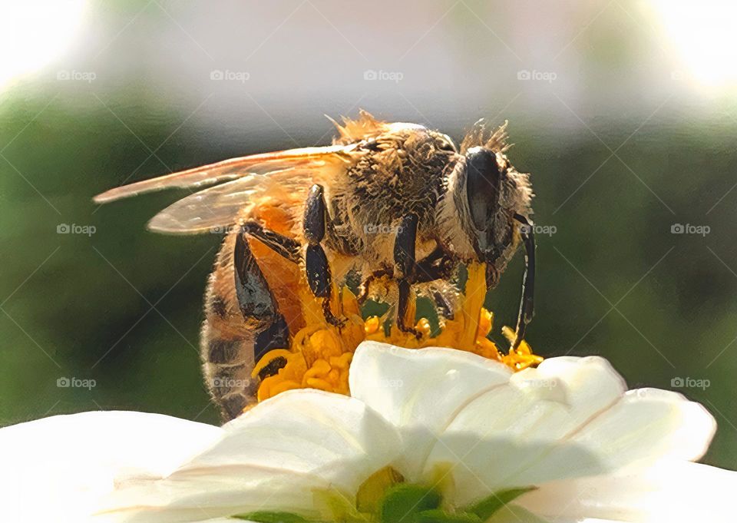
How far back from the lens is the honey bee at 343,230 (centimeters)? Round it.
=> About 4 centimeters.
